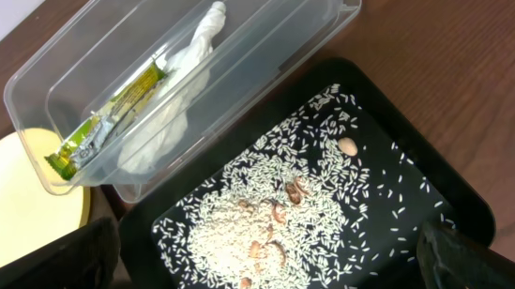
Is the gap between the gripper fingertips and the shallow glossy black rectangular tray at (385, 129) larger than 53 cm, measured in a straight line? no
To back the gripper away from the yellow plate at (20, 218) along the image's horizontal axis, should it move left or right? right
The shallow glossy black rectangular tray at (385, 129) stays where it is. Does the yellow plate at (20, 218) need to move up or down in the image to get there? up
